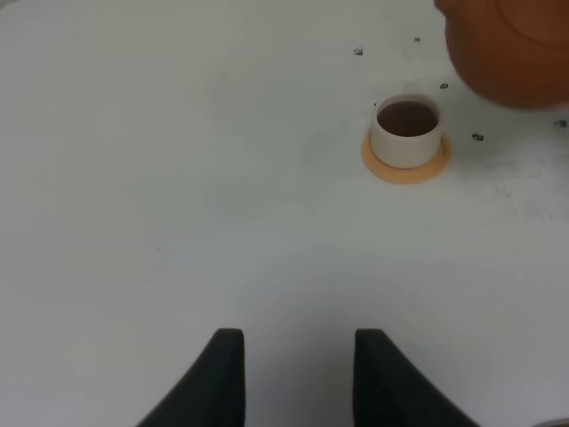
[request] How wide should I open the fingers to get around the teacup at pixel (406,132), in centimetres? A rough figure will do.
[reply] 5cm
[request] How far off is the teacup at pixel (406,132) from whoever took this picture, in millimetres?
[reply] 442mm
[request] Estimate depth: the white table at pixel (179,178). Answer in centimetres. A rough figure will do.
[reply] 46cm
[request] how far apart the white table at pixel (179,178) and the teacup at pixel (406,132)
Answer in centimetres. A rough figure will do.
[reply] 19cm
